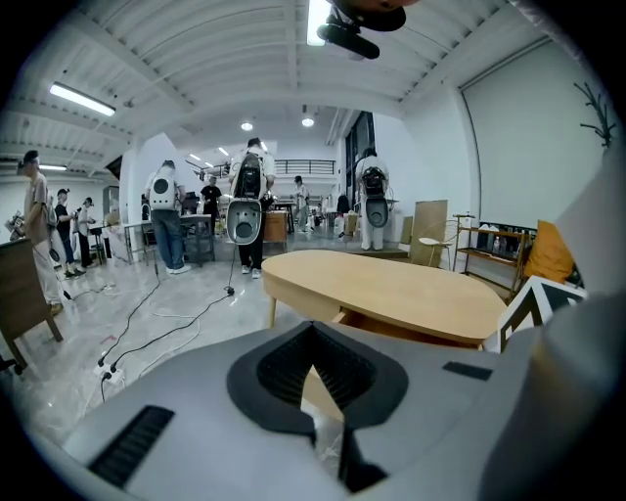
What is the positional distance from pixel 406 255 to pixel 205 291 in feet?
9.093

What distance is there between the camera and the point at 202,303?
103.3cm

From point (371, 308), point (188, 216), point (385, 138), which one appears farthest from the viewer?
point (385, 138)

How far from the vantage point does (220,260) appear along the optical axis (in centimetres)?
227.2

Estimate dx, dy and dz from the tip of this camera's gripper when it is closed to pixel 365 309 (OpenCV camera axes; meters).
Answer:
(0.120, 0.088, 0.213)

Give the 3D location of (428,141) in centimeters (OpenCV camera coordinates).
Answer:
(174.1, -160.1, 154.1)

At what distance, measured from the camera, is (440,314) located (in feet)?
0.871

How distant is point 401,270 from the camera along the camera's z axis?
580mm

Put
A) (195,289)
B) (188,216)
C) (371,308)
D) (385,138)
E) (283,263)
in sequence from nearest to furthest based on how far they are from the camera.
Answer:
(371,308) < (283,263) < (195,289) < (188,216) < (385,138)

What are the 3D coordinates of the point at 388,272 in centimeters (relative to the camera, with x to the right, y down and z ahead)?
(31.7, 9.3, 55.8)

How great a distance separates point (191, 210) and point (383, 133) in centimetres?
473.8

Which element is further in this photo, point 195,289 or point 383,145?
point 383,145

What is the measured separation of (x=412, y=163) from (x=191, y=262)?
4.105m

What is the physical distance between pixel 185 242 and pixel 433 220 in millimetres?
3955

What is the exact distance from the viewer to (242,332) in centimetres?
78.2

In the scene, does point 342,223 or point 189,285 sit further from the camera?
point 342,223

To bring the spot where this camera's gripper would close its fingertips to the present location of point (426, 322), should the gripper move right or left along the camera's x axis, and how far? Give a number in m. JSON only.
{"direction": "right", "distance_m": 0.240}

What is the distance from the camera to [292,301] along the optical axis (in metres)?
0.532

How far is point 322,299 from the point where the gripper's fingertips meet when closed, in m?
0.326

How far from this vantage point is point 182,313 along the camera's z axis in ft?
2.826

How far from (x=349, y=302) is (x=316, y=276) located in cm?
19.4

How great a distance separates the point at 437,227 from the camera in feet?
5.370

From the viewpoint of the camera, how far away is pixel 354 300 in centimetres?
36.2

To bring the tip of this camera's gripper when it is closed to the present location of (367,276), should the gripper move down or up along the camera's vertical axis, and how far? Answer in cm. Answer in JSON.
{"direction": "down", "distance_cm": 4.6}

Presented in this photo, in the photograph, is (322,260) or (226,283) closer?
(322,260)

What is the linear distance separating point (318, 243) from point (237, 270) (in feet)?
4.276

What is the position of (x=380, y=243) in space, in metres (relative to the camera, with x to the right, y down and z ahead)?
(1.058, -0.099, 2.109)
